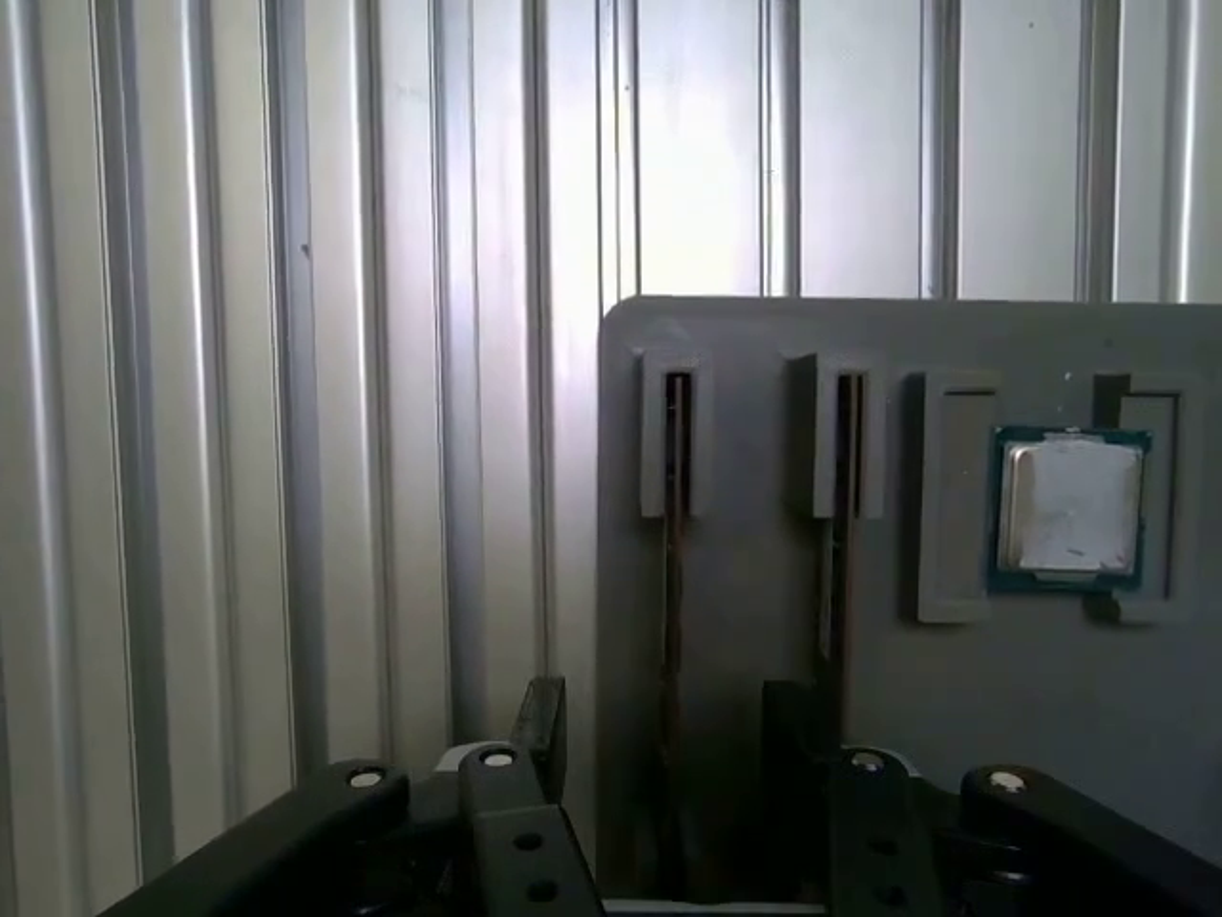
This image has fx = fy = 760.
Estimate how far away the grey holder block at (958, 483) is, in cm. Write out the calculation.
Real span ≈ 5.7 cm
Endpoints: (958, 371), (958, 623)
Span in the image = 623 - 371 = 252 px
Depth = focal length · real span / span in the image = 760 · 5.7 / 252 = 17.2 cm
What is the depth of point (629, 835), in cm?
18.3
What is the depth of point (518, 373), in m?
0.18
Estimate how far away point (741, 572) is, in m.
0.18
